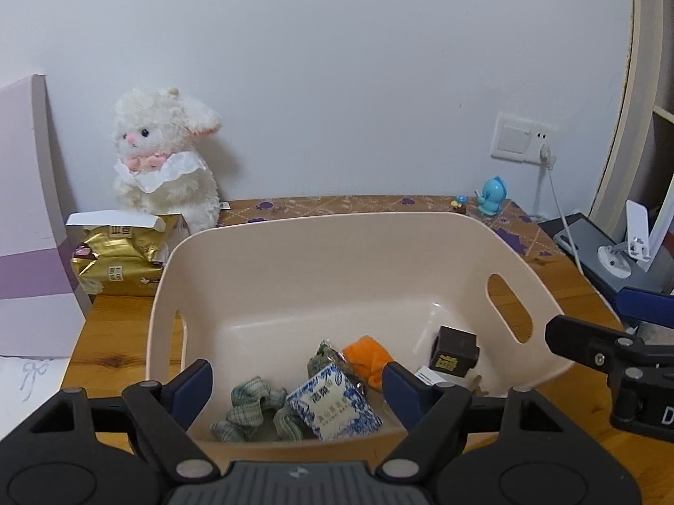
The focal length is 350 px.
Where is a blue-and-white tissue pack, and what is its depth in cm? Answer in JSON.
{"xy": [335, 404], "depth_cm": 25.2}
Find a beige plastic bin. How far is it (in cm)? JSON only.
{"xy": [392, 224], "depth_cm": 32.9}
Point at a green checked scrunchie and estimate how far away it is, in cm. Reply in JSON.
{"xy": [251, 405], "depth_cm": 25.5}
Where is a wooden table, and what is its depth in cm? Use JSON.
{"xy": [119, 324], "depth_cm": 37.3}
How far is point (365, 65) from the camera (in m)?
0.46
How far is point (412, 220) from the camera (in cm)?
32.8
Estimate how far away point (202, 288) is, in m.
0.32
